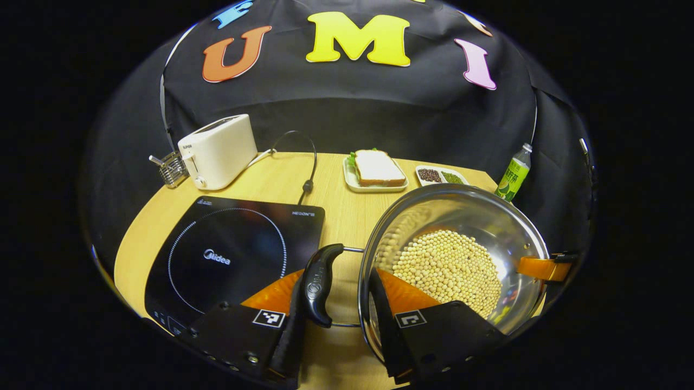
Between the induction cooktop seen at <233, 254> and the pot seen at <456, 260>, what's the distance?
Around 11.8 in.
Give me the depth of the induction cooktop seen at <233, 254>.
Around 7.1 in.
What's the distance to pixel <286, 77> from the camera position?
Around 16.9 in.
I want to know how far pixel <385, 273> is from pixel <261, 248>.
Around 6.1 in.
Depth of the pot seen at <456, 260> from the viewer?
Around 7.5 in.
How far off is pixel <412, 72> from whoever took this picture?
Around 16.0 in.
